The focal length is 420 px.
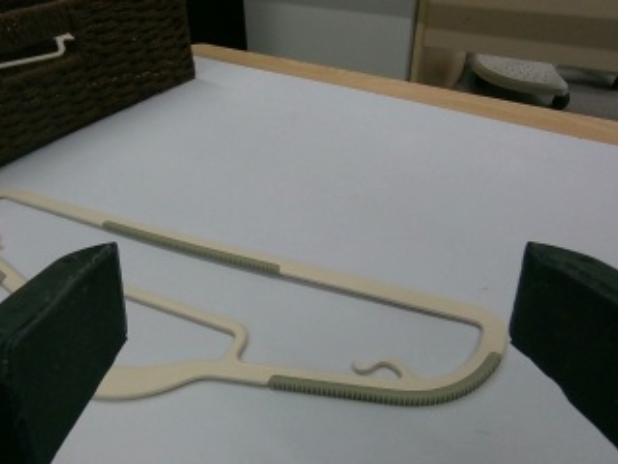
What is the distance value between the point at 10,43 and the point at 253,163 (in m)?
0.24

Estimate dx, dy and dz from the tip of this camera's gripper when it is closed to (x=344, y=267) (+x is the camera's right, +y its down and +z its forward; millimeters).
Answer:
(22, 17, 164)

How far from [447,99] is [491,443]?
1.329ft

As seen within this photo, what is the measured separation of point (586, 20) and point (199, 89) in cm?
118.7

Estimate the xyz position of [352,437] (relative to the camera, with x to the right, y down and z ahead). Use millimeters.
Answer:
(20, 95, 195)

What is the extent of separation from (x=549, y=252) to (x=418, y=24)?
1530mm

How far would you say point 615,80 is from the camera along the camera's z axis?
183.8 centimetres

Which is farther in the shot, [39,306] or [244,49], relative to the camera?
[244,49]

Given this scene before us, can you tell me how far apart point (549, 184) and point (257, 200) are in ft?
0.75

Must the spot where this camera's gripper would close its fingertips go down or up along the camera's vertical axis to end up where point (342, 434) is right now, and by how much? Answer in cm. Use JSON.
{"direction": "down", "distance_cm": 8.7}

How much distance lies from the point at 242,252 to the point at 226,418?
0.12m

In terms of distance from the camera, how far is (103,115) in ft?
1.48

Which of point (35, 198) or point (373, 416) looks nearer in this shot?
point (373, 416)

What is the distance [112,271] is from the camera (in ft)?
0.27

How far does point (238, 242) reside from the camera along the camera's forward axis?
0.977 ft

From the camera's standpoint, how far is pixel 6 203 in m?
0.34

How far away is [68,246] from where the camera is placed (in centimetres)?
29.8

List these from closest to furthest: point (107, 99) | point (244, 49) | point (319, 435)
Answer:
1. point (319, 435)
2. point (107, 99)
3. point (244, 49)

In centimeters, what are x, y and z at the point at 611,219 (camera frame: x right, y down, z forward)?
(21.0, -0.9, 30.6)

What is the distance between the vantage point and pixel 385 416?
0.20 metres

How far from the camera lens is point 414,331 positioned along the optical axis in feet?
0.78

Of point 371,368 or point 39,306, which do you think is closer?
point 39,306

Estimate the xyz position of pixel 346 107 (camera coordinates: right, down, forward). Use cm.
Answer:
(4.0, -13.5, 45.7)

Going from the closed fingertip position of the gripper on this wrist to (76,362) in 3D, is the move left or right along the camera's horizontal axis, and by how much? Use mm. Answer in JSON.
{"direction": "left", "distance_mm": 41}

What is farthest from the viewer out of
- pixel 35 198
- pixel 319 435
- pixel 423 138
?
pixel 423 138

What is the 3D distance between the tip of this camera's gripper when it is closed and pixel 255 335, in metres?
0.14

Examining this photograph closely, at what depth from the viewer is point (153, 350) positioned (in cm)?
23.1
